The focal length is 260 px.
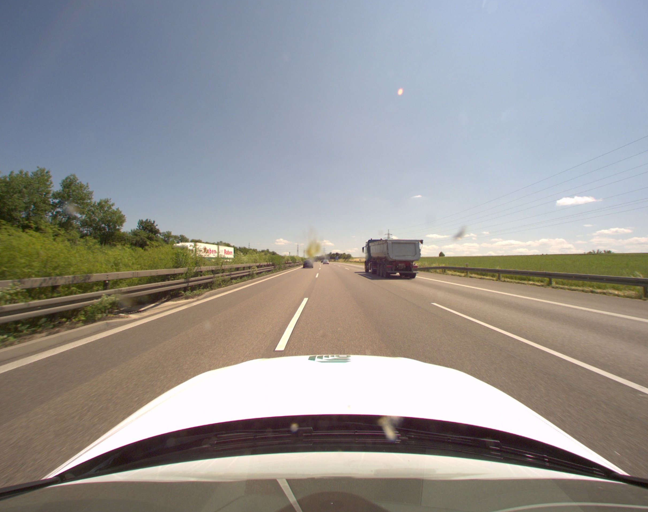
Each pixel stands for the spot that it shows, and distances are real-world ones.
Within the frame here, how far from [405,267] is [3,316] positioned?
1892cm

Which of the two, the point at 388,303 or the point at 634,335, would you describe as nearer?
the point at 634,335

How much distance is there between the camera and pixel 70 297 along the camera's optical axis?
573cm

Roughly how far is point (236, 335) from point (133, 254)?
5903mm

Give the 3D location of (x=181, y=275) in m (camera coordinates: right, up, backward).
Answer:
(-5.69, -0.76, -10.49)

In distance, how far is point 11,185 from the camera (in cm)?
2578

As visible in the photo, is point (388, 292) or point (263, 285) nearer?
point (388, 292)

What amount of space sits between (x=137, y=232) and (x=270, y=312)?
48.7 meters

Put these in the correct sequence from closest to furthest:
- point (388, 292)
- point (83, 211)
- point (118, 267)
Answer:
point (118, 267), point (388, 292), point (83, 211)

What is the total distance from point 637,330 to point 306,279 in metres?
16.3

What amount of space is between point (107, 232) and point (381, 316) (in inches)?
1865

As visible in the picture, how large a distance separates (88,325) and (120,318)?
4.03 feet

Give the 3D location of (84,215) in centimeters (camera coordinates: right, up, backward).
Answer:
(-3284, 555, -3612)

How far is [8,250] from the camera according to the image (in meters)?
4.99

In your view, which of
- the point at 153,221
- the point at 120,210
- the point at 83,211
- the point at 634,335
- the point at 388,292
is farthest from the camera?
the point at 153,221

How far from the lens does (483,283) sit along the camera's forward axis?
15.1 metres

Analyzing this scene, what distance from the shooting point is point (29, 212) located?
28537mm

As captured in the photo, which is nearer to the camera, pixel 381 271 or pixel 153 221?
pixel 381 271

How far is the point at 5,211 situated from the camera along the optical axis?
88.5ft

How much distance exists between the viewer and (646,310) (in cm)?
707

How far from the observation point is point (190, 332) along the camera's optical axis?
5.48 meters

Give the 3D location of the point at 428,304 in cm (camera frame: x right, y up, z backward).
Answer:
(336, -153, -825)

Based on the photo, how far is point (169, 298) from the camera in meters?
9.80
